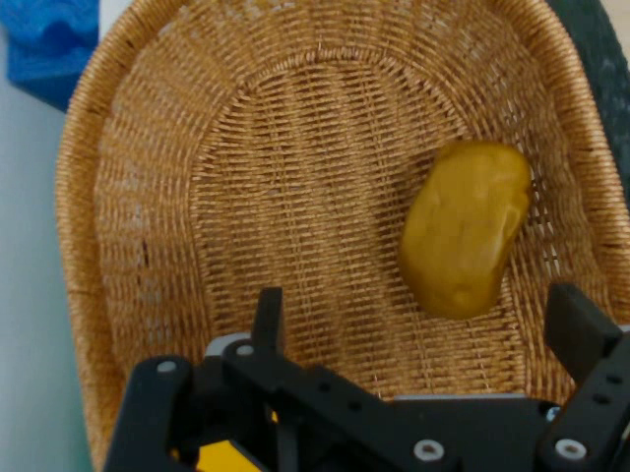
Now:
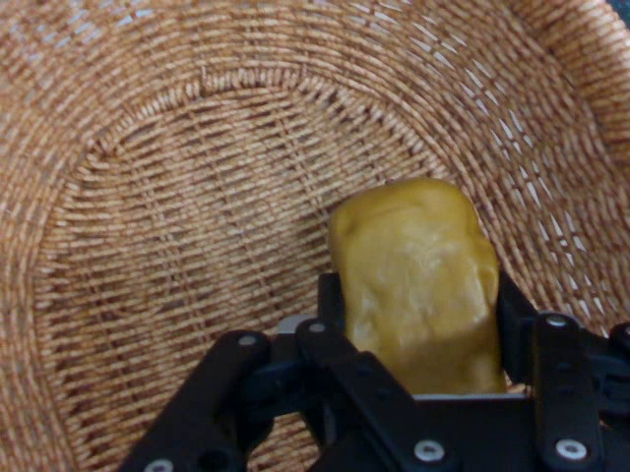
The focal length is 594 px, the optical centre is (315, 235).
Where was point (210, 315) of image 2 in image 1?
[296, 200]
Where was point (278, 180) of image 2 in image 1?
[354, 121]
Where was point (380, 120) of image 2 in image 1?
[429, 91]
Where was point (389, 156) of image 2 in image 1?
[430, 115]
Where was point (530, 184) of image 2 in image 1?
[519, 144]
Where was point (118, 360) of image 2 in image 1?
[235, 219]
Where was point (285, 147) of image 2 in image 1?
[363, 100]
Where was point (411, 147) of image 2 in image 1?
[447, 111]
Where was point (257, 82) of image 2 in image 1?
[352, 56]
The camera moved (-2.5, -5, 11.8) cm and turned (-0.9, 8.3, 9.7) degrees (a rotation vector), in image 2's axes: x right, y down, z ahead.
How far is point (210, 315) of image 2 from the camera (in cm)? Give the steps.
Match in image 1: (296, 200)
Lens distortion: small
Without the rotation = (296, 200) rotated by (0.9, -8.3, -9.7) degrees = (203, 201)
Parallax in y = 201 − 315 = -114 px
Pixels from centre = 201 − 235 = -34 px
Depth = (focal length × move down − pixels from centre × move ahead) / parallax = (594 × (-5) − (-34) × 11.8) / (-114) = (-2970 − (-401.2)) / (-114) = -2568.8 / (-114) = 22.5 cm
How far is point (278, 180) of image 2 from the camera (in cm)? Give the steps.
Match in image 1: (354, 121)
Lens distortion: small
Without the rotation = (354, 121) rotated by (0.9, -8.3, -9.7) degrees = (247, 113)
Parallax in y = 113 − 180 = -67 px
Pixels from centre = 113 − 235 = -122 px
Depth = (focal length × move down − pixels from centre × move ahead) / parallax = (594 × (-5) − (-122) × 11.8) / (-67) = (-2970 − (-1439.6)) / (-67) = -1530.4 / (-67) = 22.8 cm
